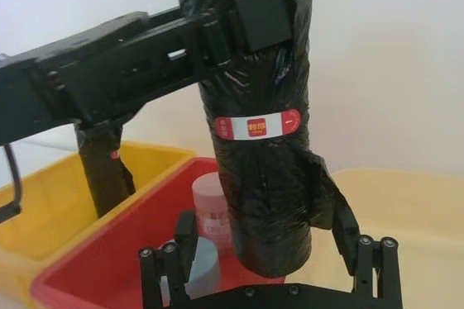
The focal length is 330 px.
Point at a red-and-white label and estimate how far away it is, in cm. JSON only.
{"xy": [256, 125], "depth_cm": 13.3}
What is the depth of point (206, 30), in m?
0.100
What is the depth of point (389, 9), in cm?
35.4
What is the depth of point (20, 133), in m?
0.114
